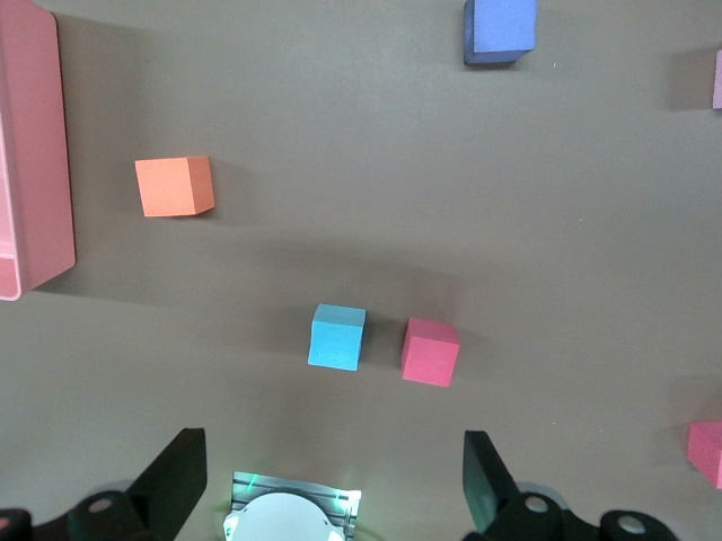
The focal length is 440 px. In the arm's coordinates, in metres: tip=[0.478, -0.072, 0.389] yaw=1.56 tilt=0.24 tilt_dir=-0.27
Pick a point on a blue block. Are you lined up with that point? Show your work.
Blue block: at (500, 33)
Where the gripper would land: (375, 224)
Gap right in the picture ≈ 0.125 m
Gap up in the picture ≈ 0.199 m
Picture right, in the arm's axes = (cos(yaw), sin(yaw)) = (cos(1.56), sin(1.56)) = (0.011, 1.000)
Picture up, in the arm's axes = (-sin(yaw), cos(yaw)) = (-1.000, 0.011)
Move = gap right × picture right + gap up × picture up = 0.125 × (0.011, 1.000) + 0.199 × (-1.000, 0.011) = (-0.198, 0.127) m
Goal = tip + move = (0.478, -0.072) + (-0.198, 0.127) = (0.280, 0.055) m
Distance to move = √((-0.198)² + 0.127²) = 0.235 m
Lined up (within 0.02 m)? 0.235 ≥ 0.02, so no
